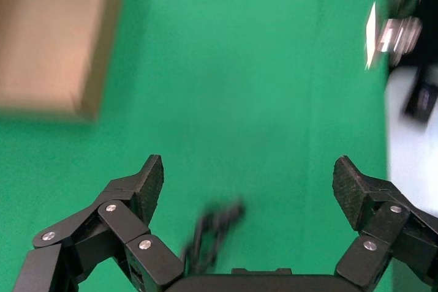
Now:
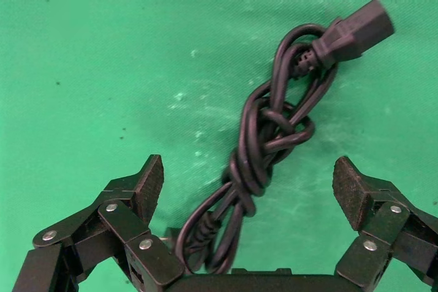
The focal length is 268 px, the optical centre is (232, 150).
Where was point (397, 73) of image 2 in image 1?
[265, 210]
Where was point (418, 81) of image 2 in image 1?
[276, 214]
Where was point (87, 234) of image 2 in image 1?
on the gripper
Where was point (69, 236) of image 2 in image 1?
on the gripper
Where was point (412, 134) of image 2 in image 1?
[278, 243]
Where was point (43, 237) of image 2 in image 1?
on the gripper
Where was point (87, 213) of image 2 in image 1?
on the gripper
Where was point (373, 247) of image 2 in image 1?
on the gripper
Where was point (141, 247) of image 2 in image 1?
on the gripper
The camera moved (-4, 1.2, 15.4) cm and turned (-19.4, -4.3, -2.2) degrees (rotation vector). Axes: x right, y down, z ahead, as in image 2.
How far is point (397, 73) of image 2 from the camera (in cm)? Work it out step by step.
Match in image 1: (265, 210)
Lens distortion: small
Without the rotation = (265, 210) rotated by (19.4, 4.3, 2.2) degrees = (284, 120)
Shift in x = 284 - 397 = -113 px
Pixels from centre = 284 - 232 = 52 px
Depth = (focal length * move right - pixels from centre * move ahead) / shift = (268 * (-4) - 52 * 15.4) / (-113) = (-1072 - 800.8) / (-113) = -1872.8 / (-113) = 16.6 cm
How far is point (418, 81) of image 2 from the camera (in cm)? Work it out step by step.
Match in image 1: (276, 214)
Lens distortion: small
Without the rotation = (276, 214) rotated by (19.4, 4.3, 2.2) degrees = (295, 124)
Shift in x = 295 - 418 = -123 px
Pixels from centre = 295 - 232 = 63 px
Depth = (focal length * move right - pixels from centre * move ahead) / shift = (268 * (-4) - 63 * 15.4) / (-123) = (-1072 - 970.2) / (-123) = -2042.2 / (-123) = 16.6 cm
